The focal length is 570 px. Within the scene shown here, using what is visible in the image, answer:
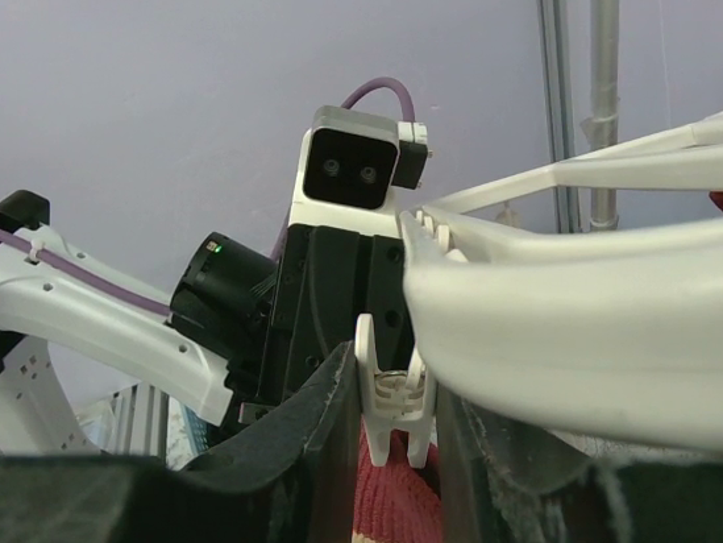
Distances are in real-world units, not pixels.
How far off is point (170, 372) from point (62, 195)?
0.501 meters

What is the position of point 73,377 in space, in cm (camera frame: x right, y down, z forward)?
(-44.1, 16.3, 90.1)

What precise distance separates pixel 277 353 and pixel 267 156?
58.1 cm

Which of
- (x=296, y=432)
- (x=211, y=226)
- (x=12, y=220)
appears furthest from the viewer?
(x=211, y=226)

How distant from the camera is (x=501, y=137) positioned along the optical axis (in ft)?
2.894

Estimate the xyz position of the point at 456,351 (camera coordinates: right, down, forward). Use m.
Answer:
(0.018, 0.015, 0.104)

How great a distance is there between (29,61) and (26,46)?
16mm

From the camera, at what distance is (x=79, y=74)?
0.710 metres

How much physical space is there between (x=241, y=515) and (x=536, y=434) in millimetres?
53

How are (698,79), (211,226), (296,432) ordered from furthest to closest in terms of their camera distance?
(211,226), (698,79), (296,432)

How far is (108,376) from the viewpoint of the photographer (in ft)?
3.003

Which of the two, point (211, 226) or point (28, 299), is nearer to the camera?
point (28, 299)

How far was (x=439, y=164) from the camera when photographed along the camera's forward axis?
0.879 m

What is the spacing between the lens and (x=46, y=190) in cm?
76.4

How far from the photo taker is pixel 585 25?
76.8 centimetres

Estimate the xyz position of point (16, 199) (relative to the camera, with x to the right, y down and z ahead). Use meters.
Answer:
(-0.238, -0.050, 0.411)

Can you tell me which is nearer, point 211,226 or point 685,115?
point 685,115

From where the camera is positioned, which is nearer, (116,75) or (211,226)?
(116,75)

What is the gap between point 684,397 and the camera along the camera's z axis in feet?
0.228

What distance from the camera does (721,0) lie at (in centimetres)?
54.4

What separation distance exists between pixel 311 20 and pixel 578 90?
39.9cm

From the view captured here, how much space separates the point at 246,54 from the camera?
742 mm

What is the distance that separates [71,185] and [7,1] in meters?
0.216
